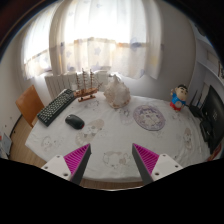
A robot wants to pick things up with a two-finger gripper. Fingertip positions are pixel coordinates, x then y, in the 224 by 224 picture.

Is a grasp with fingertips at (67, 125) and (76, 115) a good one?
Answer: Yes

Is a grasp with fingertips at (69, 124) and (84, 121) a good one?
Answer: No

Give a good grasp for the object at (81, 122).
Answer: [[71, 128], [81, 118]]

